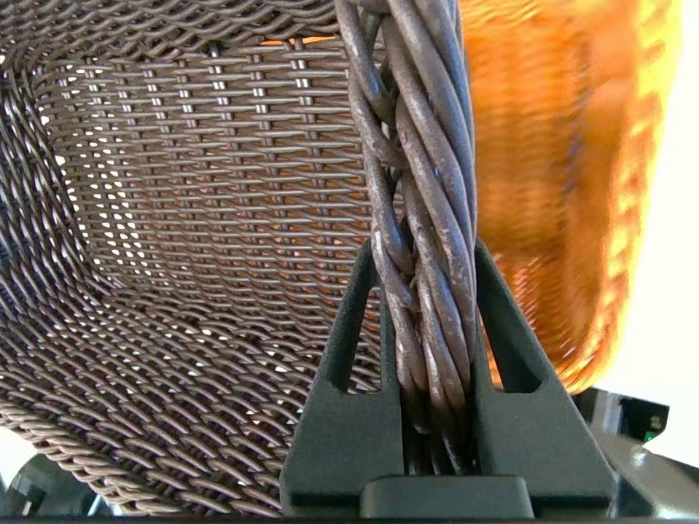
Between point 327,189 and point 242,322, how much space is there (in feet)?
0.329

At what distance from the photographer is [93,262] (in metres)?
0.332

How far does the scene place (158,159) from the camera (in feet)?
0.912

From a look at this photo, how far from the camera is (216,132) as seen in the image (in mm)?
254

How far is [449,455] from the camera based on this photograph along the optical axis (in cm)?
10.4

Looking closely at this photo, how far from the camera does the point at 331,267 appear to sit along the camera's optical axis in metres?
0.255

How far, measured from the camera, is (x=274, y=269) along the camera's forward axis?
10.70 inches

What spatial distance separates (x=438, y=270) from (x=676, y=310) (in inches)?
9.31

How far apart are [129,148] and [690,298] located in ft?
1.095

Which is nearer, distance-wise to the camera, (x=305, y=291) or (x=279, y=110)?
(x=279, y=110)

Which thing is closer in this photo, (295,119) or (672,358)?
(295,119)

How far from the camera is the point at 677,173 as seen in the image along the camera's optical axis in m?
0.238

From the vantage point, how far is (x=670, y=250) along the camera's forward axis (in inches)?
9.85

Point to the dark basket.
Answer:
(125, 219)

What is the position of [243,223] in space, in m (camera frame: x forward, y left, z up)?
(0.269, 0.060, 0.022)

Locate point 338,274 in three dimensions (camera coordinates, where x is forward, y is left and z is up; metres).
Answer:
(0.255, 0.006, -0.007)

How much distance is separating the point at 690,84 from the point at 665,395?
17.8 cm
